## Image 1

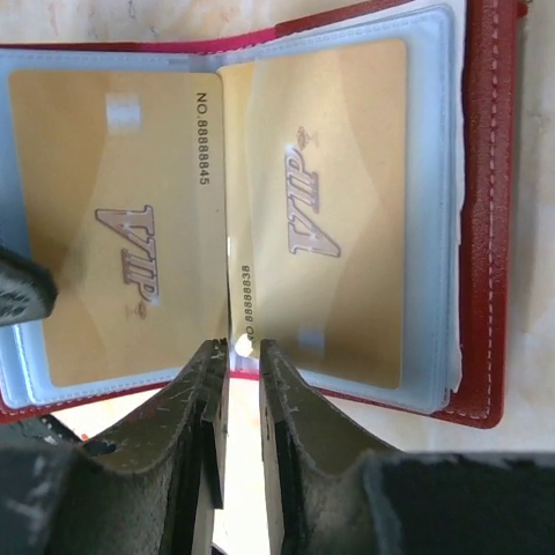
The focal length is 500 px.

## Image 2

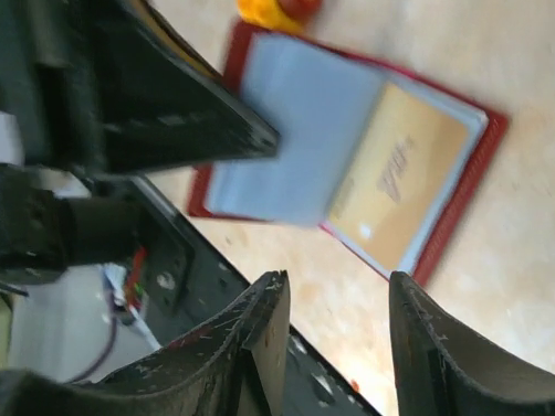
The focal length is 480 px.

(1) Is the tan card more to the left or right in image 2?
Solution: right
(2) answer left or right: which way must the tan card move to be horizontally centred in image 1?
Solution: right
